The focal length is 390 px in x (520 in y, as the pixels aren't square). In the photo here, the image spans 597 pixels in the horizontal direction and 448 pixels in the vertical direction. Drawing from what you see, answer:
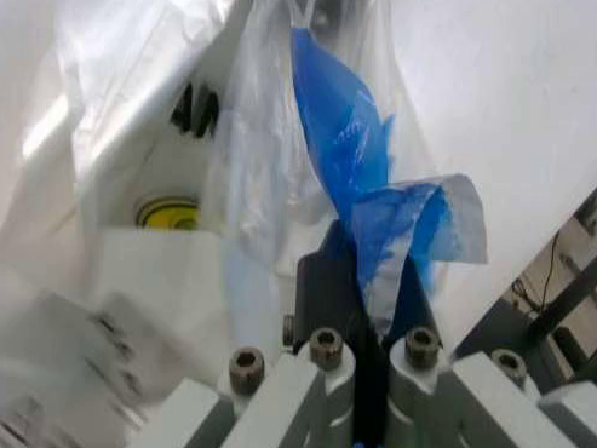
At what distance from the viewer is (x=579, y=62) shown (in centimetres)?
38.6

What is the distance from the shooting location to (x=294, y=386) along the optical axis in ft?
0.241

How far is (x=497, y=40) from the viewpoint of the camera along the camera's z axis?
33.8 centimetres

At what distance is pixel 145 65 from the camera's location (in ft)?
0.633

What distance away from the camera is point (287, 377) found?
76 mm

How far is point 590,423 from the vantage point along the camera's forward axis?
0.062 metres

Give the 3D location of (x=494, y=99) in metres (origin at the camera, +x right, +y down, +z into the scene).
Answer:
(0.192, -0.090, 0.376)

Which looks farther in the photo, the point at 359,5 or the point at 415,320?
the point at 359,5

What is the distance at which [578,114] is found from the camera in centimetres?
43.1

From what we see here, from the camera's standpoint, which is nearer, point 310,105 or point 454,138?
point 310,105

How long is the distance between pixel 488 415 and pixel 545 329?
4.762 feet

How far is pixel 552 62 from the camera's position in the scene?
14.74 inches

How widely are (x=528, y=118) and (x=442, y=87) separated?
12.9 cm

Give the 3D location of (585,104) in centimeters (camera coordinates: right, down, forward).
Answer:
(32.0, -9.9, 42.4)

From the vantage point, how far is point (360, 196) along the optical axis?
132mm

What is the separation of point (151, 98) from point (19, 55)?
0.102 metres

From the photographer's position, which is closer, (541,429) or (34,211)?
(541,429)

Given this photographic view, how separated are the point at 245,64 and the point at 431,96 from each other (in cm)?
17.5

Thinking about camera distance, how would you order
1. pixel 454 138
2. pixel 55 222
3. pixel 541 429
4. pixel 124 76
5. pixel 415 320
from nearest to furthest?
pixel 541 429 → pixel 415 320 → pixel 124 76 → pixel 55 222 → pixel 454 138

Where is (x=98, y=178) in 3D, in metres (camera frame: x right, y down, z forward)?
(-0.096, -0.016, 0.194)

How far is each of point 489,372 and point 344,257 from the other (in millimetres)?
55

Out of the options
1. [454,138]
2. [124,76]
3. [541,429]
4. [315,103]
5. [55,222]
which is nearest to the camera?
[541,429]

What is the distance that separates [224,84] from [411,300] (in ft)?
0.690
